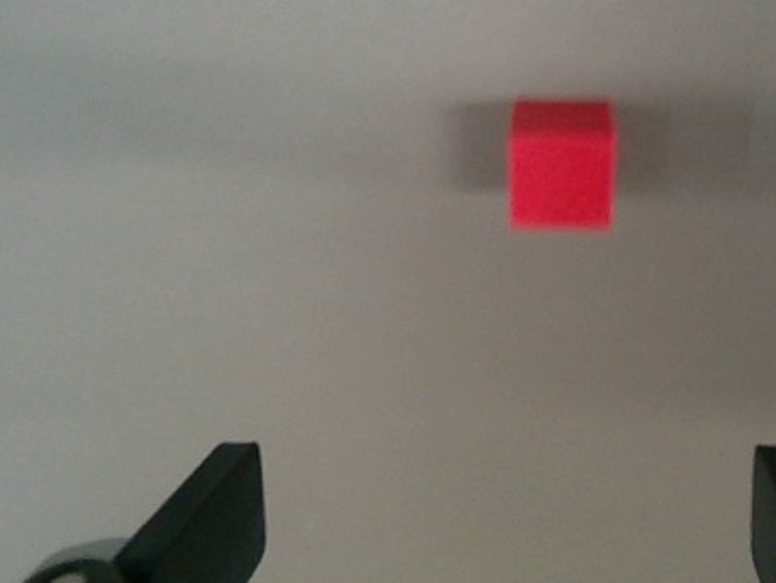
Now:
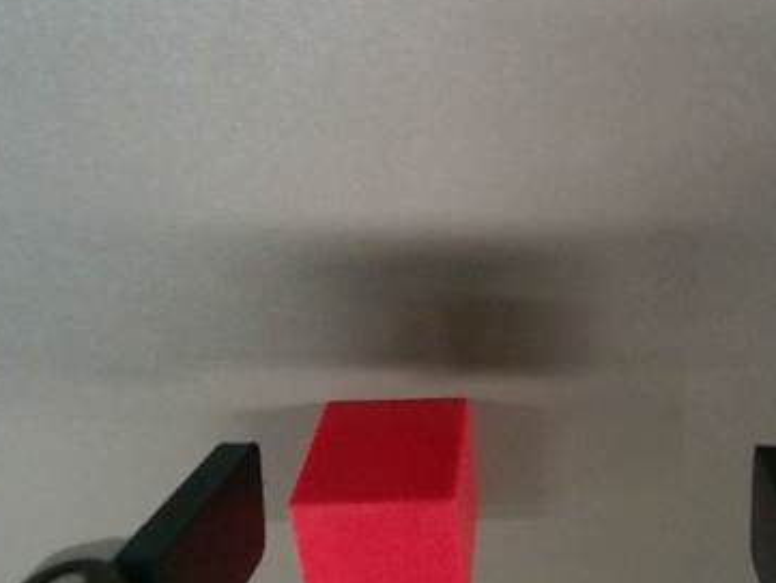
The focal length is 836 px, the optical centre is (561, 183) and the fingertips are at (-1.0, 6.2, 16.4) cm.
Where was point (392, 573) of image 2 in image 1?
[564, 188]
